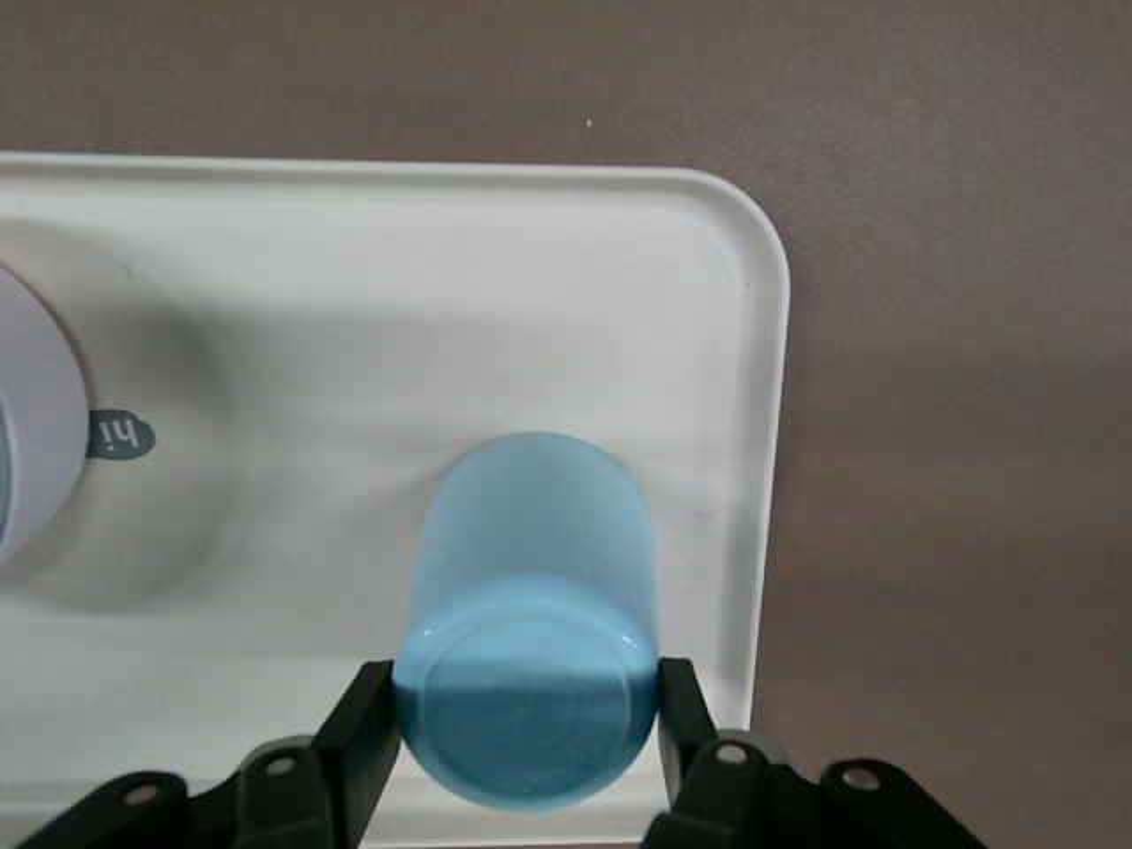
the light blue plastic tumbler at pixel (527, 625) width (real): 5.4cm
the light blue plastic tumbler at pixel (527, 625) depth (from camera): 13.7cm
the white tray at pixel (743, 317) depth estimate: 20.2cm
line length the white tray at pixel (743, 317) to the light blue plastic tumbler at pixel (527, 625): 11.4cm
